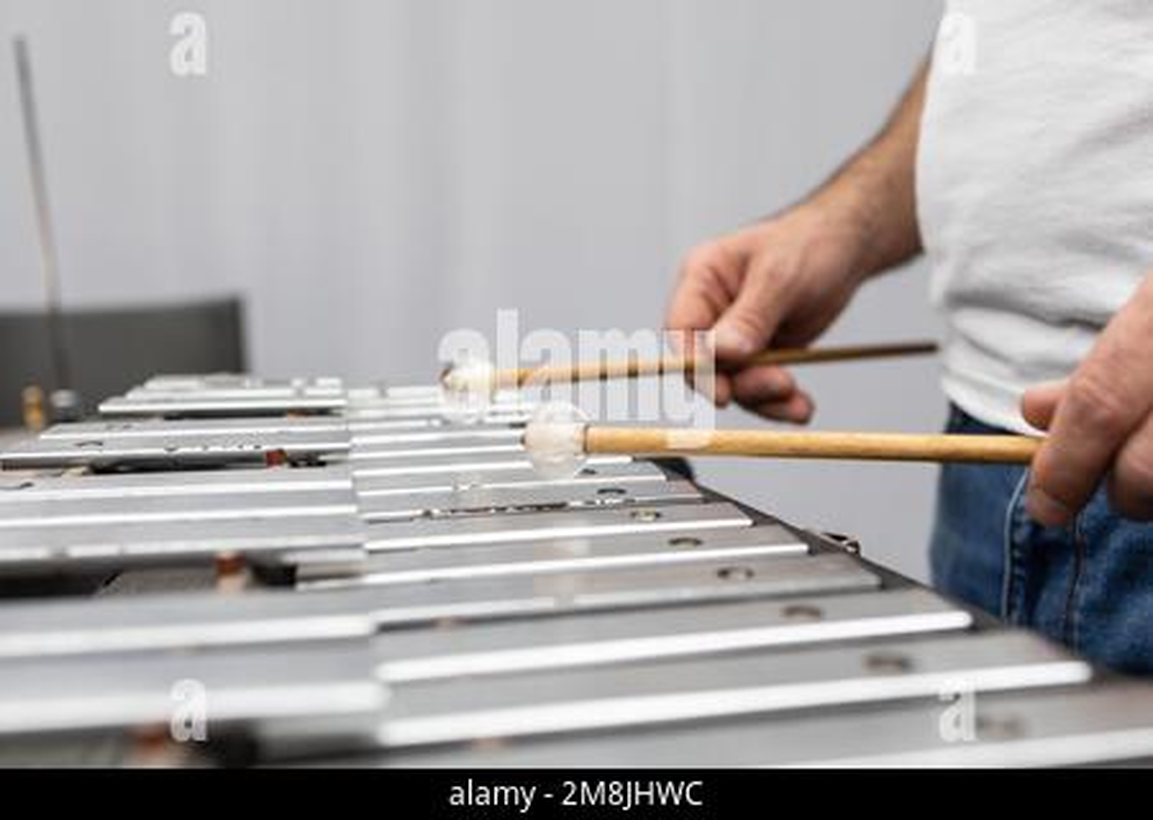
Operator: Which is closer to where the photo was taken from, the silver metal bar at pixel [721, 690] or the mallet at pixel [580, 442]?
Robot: Should be the silver metal bar.
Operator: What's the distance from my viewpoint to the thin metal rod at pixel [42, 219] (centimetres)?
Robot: Roughly 160.4 centimetres.
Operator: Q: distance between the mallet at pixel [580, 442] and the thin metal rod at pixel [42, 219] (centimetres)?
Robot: About 95.1 centimetres.
